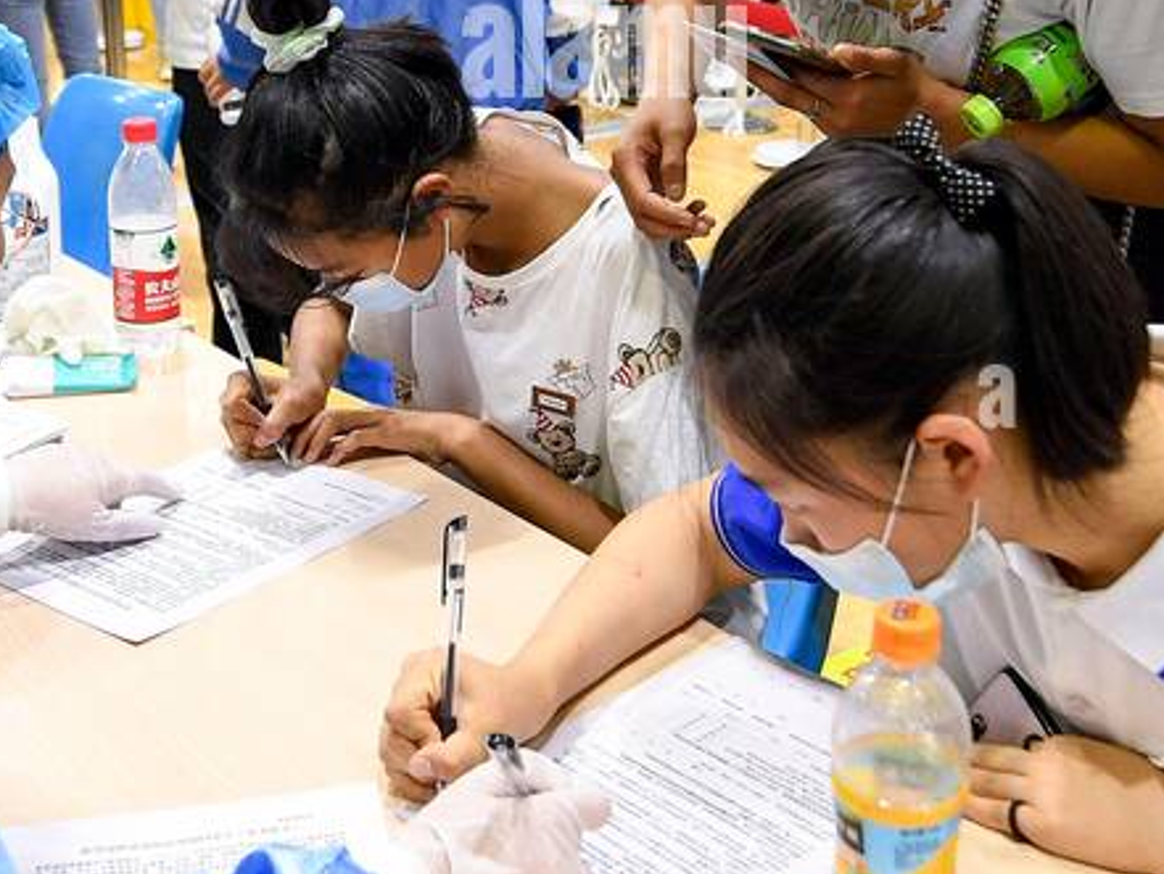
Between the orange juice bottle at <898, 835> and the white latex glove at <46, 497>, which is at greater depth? The white latex glove.
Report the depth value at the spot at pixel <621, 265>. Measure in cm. ~170.7 cm.
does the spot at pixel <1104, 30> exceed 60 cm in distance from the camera Yes.
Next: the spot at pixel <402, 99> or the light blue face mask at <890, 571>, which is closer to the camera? The light blue face mask at <890, 571>.
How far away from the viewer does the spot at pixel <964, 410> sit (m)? ~1.057 m.
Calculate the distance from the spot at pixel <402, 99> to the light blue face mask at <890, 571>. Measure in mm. ~666 mm.
